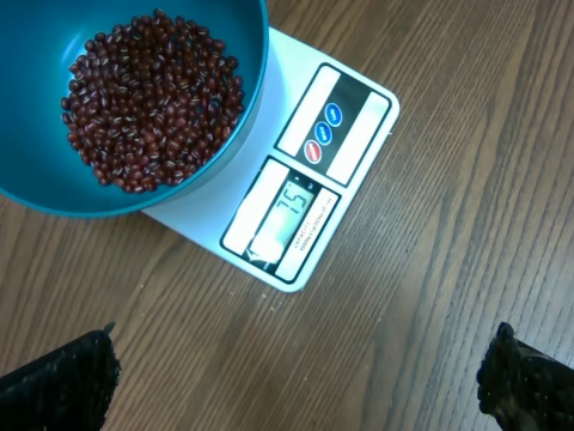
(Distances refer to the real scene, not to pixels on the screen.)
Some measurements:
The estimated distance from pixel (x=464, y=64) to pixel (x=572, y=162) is 10 centimeters.
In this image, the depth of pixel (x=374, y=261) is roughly 26 centimeters.
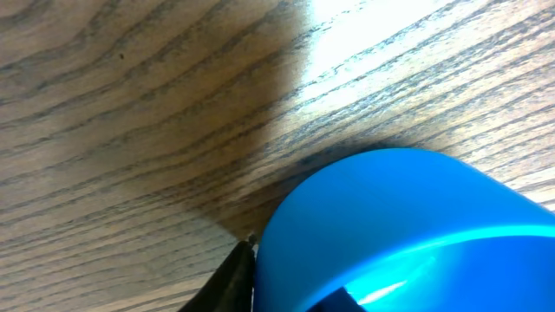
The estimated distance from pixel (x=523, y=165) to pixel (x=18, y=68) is 16 centimeters.
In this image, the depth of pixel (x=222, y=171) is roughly 9 centimeters.
